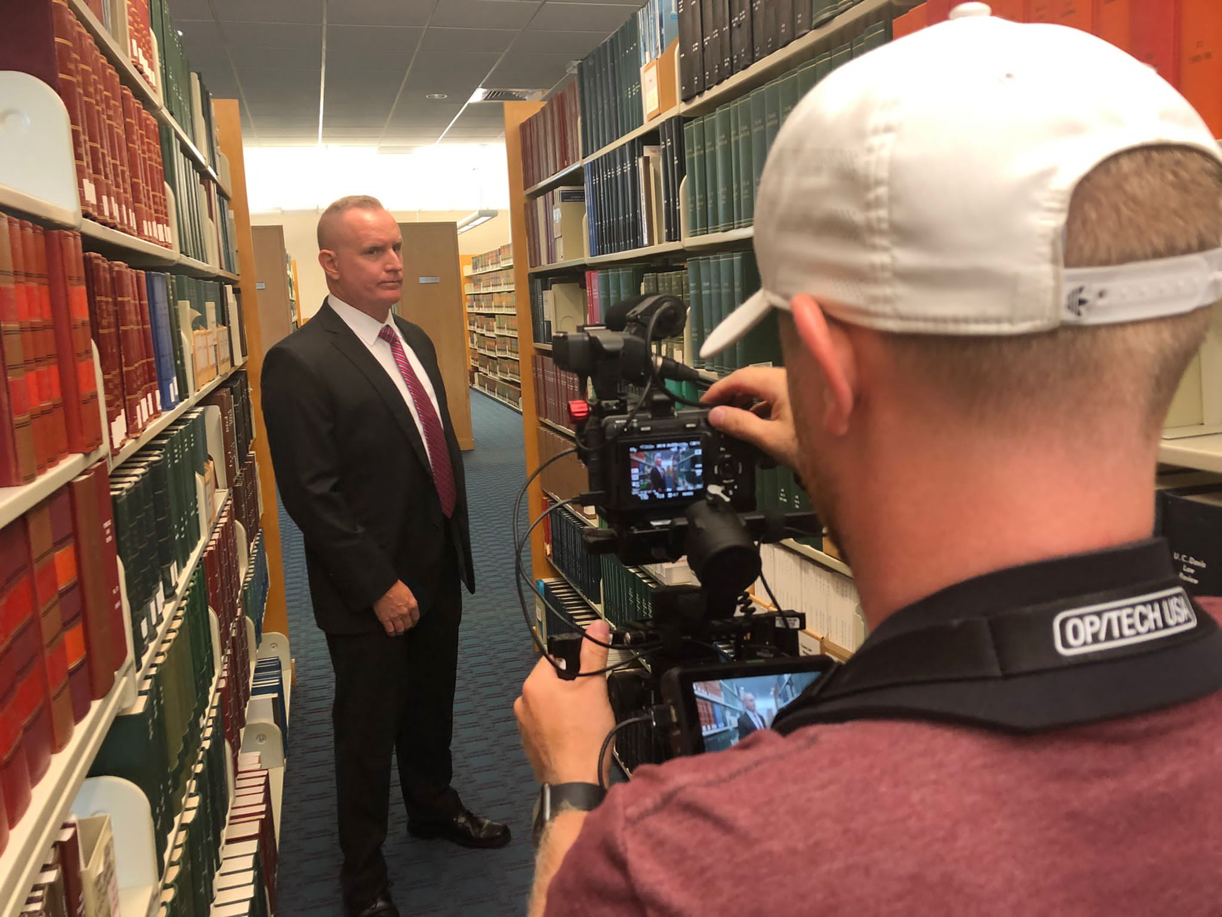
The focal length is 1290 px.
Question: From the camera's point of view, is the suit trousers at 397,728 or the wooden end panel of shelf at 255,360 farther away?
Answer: It's the wooden end panel of shelf.

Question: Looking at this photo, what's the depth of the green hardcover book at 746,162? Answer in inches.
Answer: Its depth is about 99.3 in.

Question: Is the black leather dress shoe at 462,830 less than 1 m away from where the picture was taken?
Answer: no

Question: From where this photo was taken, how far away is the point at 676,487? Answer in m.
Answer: Roughly 1.641 m from the viewpoint.

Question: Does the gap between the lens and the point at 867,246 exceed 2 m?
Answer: no

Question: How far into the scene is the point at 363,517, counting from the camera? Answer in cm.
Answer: It's about 270.6 cm away.

